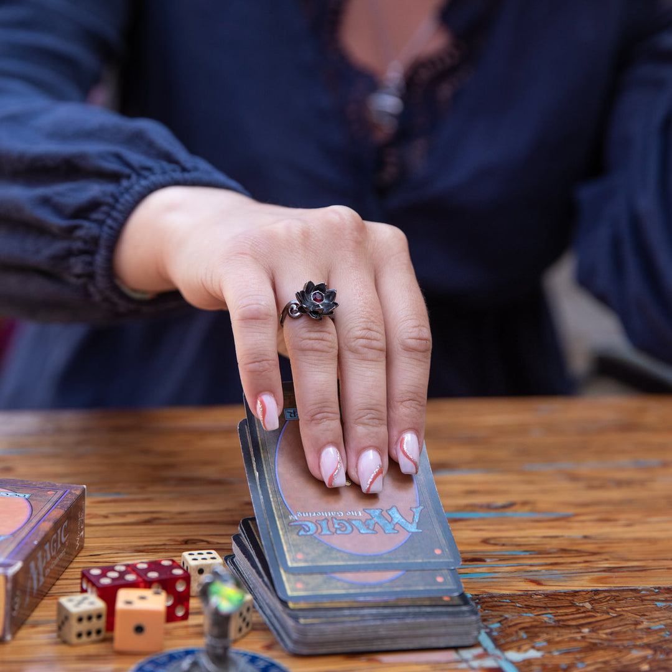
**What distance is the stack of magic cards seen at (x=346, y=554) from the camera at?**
The depth is 31.2 cm.

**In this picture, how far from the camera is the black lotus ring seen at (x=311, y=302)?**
It's about 33.8 cm away.

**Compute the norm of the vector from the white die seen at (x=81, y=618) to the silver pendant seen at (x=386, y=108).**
It's about 35.1 cm.

